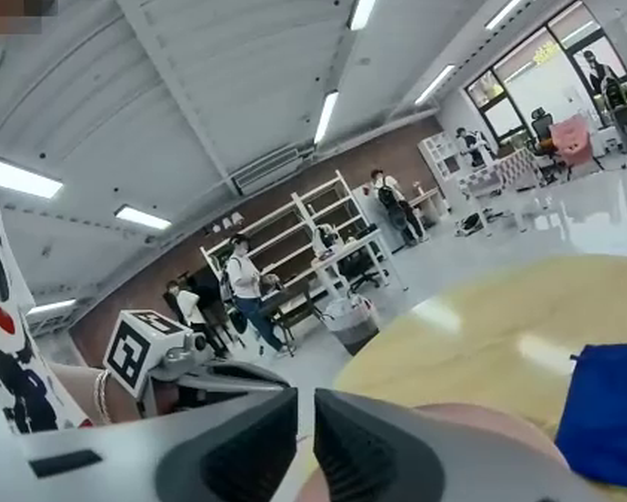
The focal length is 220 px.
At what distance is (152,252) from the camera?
160.03 inches

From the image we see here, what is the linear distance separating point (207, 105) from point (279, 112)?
1.230 meters

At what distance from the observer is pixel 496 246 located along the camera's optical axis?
2.222 meters

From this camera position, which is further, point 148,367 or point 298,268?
point 298,268

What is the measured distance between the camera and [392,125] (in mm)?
4661

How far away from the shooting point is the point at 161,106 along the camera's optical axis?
1.825 metres

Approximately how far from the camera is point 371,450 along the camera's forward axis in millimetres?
68

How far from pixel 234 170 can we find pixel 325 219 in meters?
1.979

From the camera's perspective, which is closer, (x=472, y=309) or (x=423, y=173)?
(x=472, y=309)

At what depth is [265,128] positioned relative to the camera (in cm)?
338.8

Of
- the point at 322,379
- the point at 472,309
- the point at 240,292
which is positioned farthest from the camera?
the point at 240,292

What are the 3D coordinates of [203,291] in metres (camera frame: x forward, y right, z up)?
(3.987, -2.124, -0.743)

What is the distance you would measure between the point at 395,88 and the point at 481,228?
2.995m

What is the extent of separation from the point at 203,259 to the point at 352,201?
317.4cm

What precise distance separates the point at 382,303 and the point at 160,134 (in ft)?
10.829

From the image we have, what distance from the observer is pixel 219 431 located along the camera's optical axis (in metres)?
0.061

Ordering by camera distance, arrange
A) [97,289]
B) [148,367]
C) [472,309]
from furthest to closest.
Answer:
[97,289] → [472,309] → [148,367]

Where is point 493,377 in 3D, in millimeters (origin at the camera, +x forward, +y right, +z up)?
(215, 233, -153)

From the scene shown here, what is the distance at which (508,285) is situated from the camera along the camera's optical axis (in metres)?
0.358

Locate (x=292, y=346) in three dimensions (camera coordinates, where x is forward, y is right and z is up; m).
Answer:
(2.791, -0.272, -1.261)

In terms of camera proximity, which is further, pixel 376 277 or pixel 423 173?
pixel 423 173

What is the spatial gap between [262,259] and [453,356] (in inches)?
164.59

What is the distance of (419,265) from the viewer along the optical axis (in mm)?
3117
